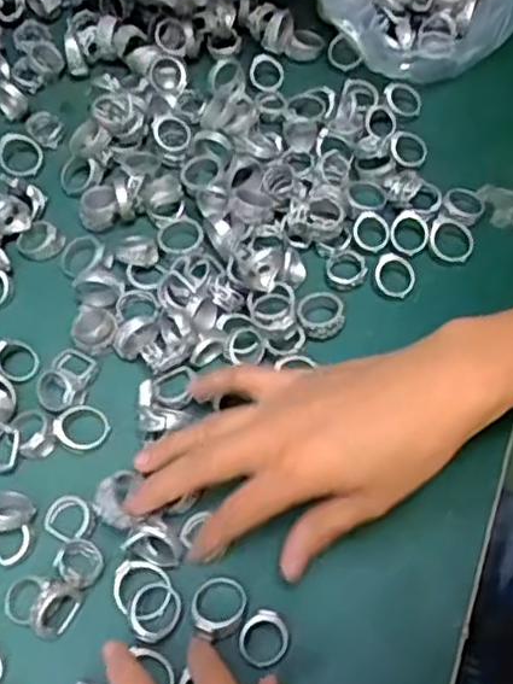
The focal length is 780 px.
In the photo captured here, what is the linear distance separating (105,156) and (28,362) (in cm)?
13.7

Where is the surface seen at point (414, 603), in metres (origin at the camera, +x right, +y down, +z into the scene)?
(0.075, 0.124, 0.358)

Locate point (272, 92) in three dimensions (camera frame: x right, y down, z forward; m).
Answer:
(0.011, -0.162, 0.522)

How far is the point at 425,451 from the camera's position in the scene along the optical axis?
12.78 inches

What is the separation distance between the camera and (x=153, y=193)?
1.569 feet

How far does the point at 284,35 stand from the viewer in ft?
1.760

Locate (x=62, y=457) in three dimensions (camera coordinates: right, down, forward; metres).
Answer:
(-0.100, 0.060, 0.408)

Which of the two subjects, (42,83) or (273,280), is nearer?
(273,280)

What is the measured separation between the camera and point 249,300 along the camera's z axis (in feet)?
1.423

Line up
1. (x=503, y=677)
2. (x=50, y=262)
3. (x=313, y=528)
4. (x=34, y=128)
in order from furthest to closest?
(x=34, y=128) → (x=50, y=262) → (x=503, y=677) → (x=313, y=528)

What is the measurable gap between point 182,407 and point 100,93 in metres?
0.225

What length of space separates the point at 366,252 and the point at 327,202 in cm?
3.7

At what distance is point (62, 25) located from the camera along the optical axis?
22.03 inches

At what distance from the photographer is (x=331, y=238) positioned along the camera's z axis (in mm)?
448

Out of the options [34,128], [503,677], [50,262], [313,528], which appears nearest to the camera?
[313,528]

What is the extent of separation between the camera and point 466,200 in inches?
18.39

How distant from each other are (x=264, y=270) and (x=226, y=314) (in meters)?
0.033

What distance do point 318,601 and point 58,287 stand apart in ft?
0.758

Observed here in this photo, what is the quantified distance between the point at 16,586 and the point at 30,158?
0.891 ft

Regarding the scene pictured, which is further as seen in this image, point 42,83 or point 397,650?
point 42,83

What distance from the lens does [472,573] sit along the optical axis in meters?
0.356

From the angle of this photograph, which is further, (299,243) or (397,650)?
(299,243)

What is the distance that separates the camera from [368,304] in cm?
43.9
